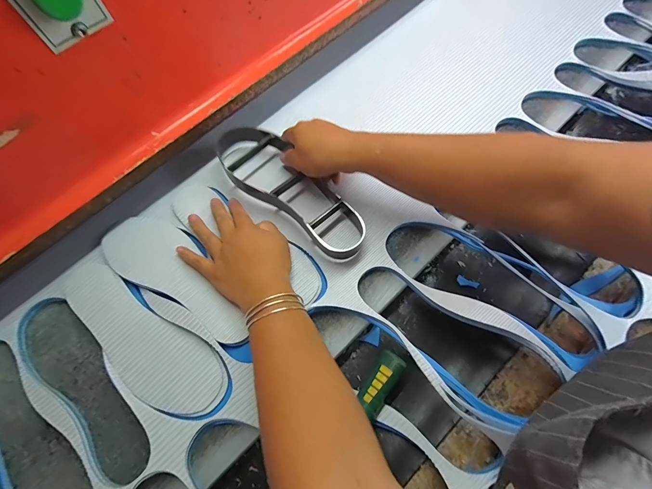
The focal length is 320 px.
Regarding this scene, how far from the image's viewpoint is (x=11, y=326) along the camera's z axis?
1.305 ft

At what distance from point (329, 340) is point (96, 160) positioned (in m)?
0.345

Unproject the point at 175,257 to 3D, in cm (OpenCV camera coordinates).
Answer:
(-19.2, 1.6, 41.3)

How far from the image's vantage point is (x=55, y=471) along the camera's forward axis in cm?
34.6

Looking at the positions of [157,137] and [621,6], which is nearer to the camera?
[157,137]

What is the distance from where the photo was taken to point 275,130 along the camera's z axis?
1.618ft

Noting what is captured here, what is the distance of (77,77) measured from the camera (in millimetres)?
314

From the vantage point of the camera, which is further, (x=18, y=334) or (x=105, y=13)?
(x=18, y=334)

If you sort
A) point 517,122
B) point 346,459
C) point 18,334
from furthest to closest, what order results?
1. point 517,122
2. point 18,334
3. point 346,459

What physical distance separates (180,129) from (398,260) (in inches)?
12.74

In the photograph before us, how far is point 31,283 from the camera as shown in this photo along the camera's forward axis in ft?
1.280

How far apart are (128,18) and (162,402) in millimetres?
391

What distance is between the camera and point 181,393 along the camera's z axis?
36.1cm

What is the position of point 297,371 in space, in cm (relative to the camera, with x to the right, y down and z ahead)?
(-2.4, 10.7, 27.3)

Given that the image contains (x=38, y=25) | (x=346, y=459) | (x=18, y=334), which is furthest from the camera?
(x=18, y=334)

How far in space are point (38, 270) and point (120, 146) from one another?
17.8 centimetres

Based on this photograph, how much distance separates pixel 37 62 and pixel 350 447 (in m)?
0.414

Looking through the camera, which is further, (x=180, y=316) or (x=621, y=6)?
(x=621, y=6)

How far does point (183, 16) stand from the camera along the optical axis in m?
0.343

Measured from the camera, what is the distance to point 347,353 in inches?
16.03

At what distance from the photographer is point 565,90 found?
493 mm

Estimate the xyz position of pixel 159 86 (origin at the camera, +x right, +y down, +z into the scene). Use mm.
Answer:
(-193, -184, 376)

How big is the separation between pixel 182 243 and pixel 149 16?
24.6 centimetres
